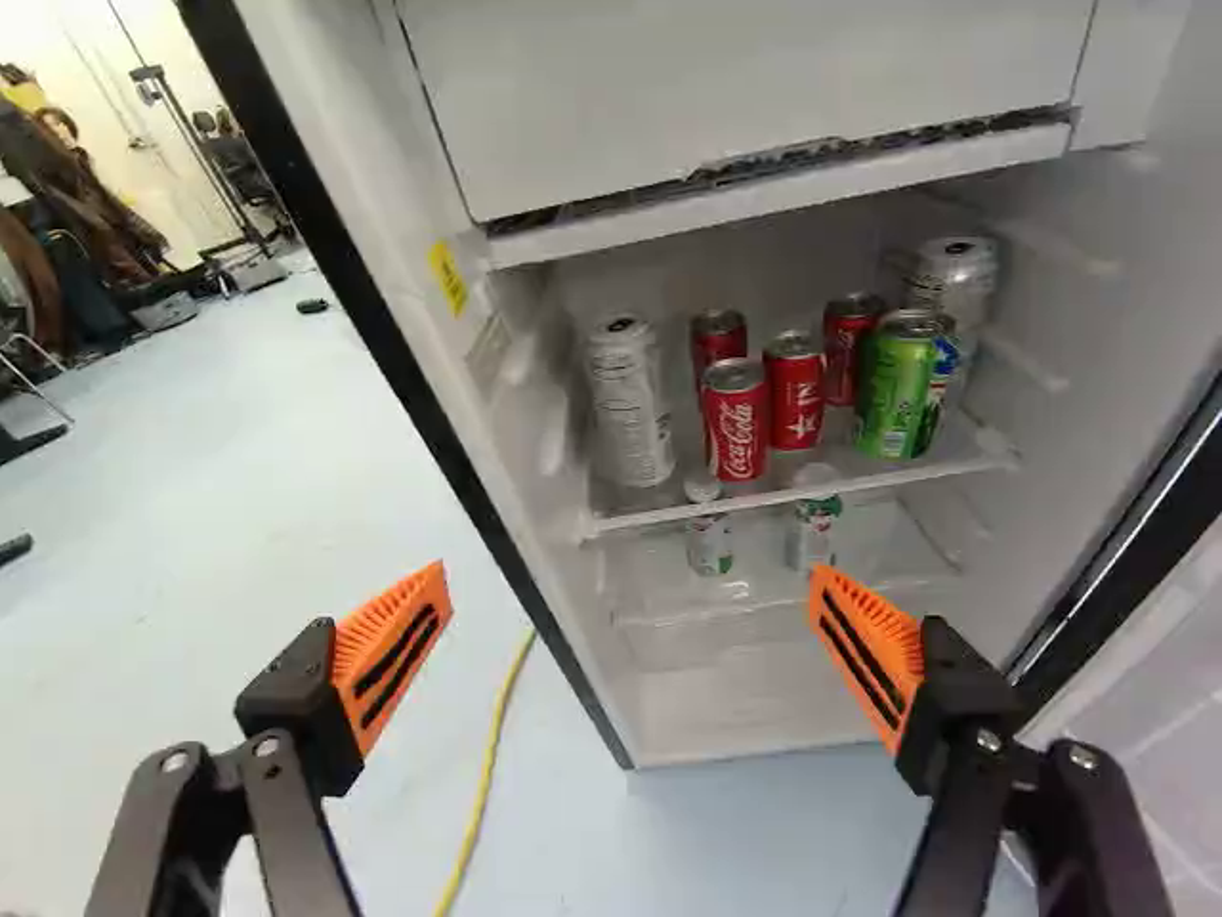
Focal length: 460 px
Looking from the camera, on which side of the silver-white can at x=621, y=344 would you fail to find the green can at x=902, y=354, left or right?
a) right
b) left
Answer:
b
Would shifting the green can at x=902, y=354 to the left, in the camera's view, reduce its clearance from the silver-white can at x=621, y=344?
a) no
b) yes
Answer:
b
